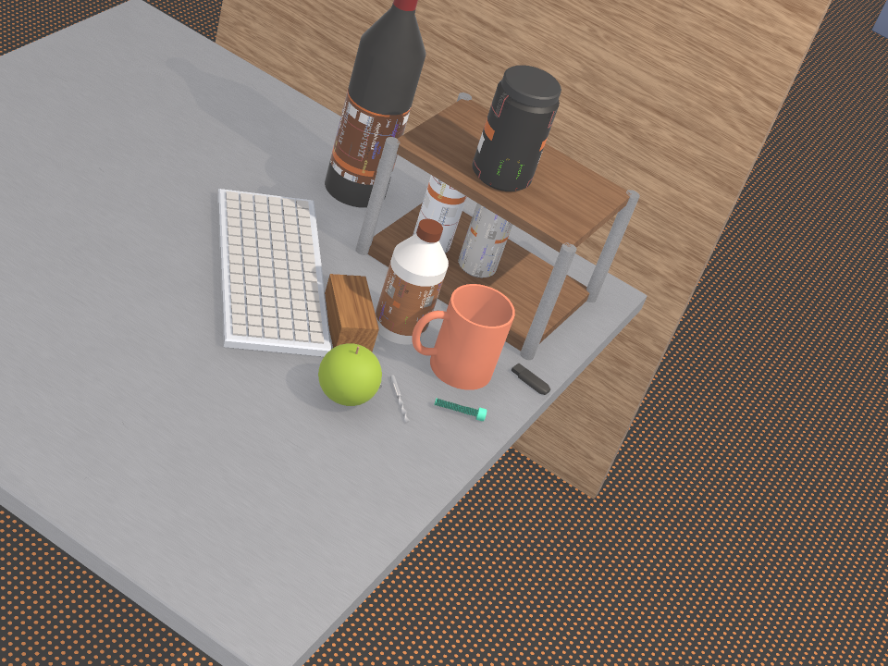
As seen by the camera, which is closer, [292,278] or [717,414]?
[292,278]

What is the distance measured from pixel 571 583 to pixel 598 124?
0.77 metres

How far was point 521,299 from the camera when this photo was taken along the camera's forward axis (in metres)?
1.99

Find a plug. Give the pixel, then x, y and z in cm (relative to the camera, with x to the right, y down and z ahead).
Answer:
(531,379), at (11.0, 5.9, 188.0)

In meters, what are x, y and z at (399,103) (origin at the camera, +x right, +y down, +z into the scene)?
(-0.059, -0.302, 1.973)

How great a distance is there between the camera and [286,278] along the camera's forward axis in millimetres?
1895

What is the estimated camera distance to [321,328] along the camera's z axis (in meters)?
1.84

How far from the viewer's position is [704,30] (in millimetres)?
2146

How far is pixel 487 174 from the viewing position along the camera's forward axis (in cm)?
185.7

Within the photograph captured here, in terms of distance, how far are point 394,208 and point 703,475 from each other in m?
0.99

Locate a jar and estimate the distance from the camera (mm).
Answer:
(516, 128), 1804 mm

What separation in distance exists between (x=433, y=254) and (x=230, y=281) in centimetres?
25.9

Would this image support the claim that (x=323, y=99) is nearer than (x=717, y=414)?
Yes

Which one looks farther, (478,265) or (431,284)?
(478,265)

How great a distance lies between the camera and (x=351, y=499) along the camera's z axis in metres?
1.66

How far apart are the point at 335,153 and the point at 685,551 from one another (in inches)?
40.59

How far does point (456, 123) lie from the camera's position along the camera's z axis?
6.433 ft

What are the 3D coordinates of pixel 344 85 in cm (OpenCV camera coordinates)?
(-16.8, -41.8, 253.6)

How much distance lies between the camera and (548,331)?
1956mm
